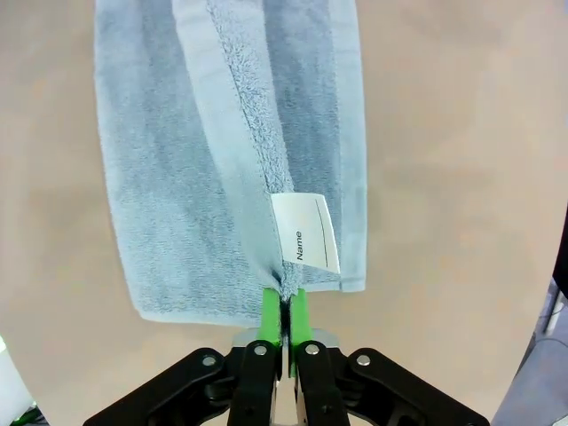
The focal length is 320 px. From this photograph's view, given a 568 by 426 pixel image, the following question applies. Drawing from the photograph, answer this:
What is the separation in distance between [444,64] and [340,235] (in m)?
0.14

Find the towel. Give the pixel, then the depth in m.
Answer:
(223, 133), 0.171 m

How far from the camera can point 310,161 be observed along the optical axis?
20.1 centimetres

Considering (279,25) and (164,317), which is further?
(164,317)

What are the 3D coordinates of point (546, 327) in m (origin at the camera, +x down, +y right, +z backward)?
(0.606, 1.482, -1.315)

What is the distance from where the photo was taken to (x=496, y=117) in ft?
0.63

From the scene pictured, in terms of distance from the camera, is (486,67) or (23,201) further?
(23,201)

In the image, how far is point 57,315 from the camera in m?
0.23

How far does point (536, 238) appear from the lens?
220 millimetres

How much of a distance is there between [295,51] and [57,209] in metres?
0.21

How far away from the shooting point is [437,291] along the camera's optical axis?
23.0cm

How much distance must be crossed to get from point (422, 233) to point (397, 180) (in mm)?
44

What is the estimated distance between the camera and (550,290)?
49.16 inches

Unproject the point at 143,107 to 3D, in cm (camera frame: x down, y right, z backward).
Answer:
(-7.5, -9.4, -19.0)

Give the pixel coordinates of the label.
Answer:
(304, 232)

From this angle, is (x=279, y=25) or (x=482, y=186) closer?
(x=279, y=25)

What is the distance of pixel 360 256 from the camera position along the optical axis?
21.9cm

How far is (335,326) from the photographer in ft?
0.78

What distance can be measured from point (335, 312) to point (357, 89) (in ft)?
0.52
